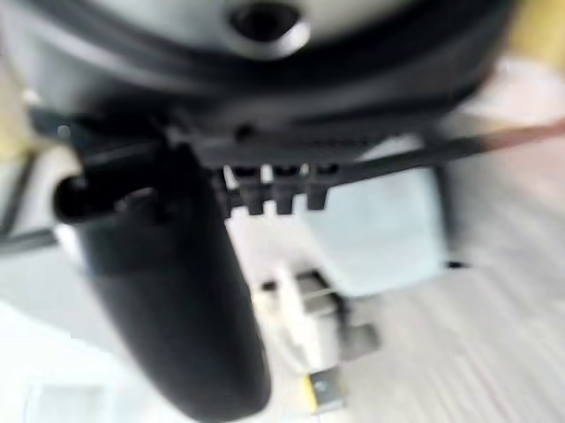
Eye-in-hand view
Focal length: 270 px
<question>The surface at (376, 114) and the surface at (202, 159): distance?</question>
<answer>5.2 cm</answer>
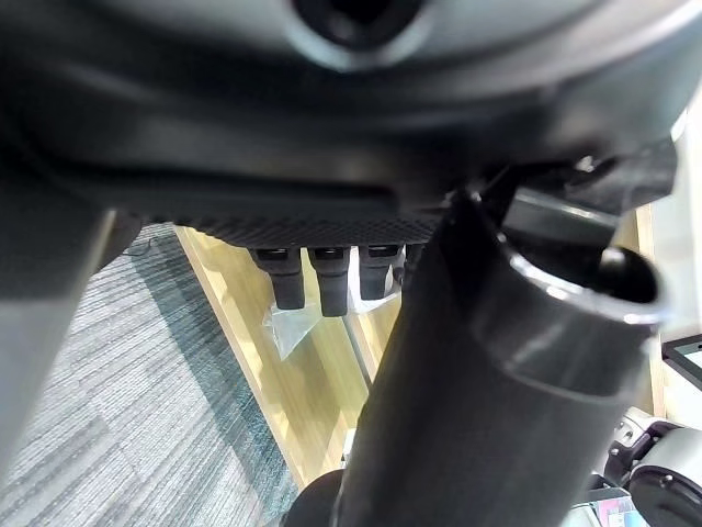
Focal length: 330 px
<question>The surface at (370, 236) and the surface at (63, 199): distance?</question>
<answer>6.5 cm</answer>
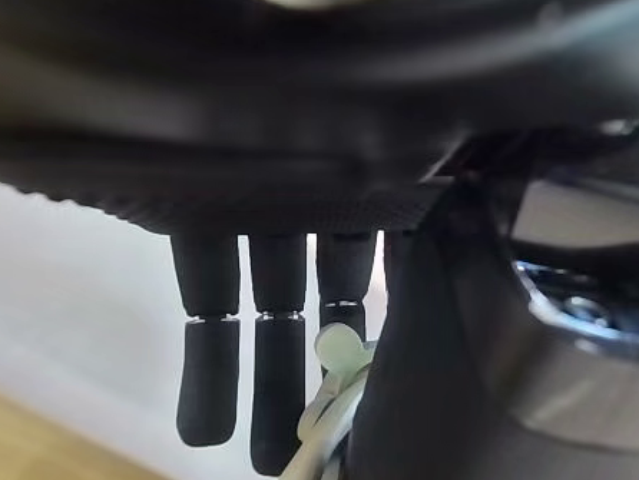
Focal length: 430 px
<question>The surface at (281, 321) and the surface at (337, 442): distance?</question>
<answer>6.5 cm</answer>
